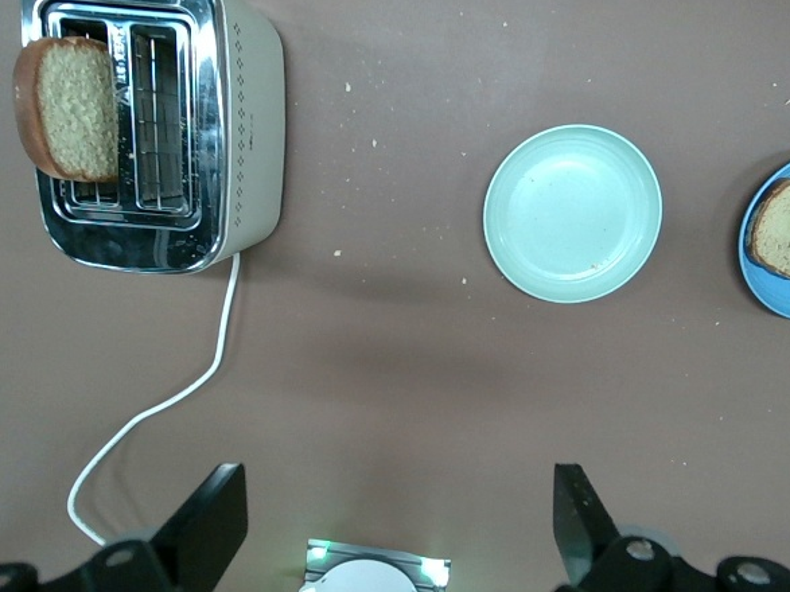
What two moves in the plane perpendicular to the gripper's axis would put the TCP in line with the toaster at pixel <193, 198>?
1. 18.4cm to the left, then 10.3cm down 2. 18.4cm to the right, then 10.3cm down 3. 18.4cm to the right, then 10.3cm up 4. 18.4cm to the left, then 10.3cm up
4.
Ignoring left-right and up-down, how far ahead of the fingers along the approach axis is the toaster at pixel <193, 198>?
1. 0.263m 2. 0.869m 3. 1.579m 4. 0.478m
1.
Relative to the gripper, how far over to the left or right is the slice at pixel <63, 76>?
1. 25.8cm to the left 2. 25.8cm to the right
1.
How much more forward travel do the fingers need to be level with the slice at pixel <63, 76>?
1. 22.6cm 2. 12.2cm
1.
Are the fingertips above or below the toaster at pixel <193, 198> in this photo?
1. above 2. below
2.
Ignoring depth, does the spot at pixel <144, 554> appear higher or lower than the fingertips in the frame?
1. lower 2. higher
1.
